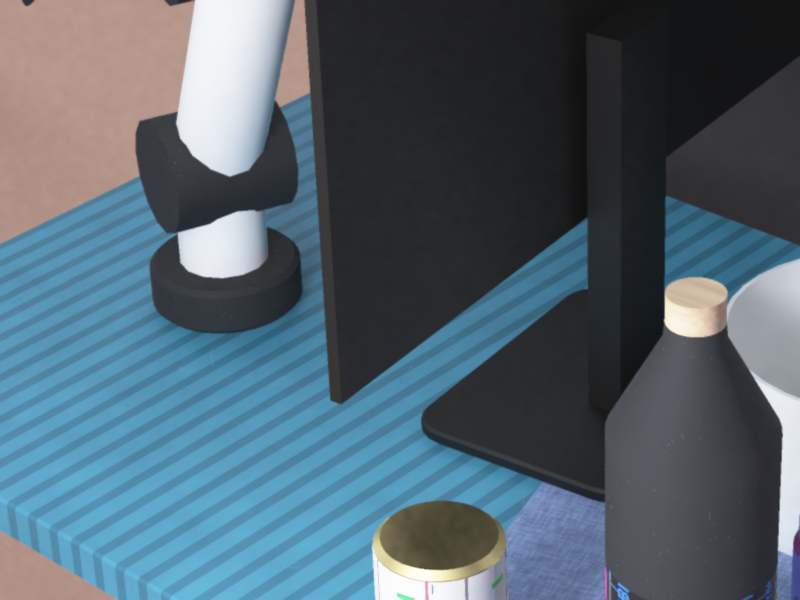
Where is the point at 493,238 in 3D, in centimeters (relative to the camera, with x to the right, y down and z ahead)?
(5.6, -3.7, 155.4)

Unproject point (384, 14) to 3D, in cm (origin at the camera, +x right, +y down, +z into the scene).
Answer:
(-0.8, -15.5, 139.4)

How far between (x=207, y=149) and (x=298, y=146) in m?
0.325

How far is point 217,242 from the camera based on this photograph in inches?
71.46

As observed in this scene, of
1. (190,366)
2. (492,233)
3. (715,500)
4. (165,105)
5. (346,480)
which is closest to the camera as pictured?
(715,500)

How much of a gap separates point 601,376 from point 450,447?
0.110 m

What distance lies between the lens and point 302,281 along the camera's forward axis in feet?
6.203

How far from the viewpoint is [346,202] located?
141.3 centimetres

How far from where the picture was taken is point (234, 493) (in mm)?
1658

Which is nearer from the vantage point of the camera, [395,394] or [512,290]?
[395,394]

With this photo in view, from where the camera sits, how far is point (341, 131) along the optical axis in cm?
139.0

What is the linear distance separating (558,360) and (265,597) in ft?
1.013

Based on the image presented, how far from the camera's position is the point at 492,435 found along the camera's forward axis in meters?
1.684

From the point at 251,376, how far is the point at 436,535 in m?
0.388

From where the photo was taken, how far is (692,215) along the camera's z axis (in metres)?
1.953

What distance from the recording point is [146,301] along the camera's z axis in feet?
6.151

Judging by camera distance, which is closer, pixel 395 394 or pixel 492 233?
pixel 492 233
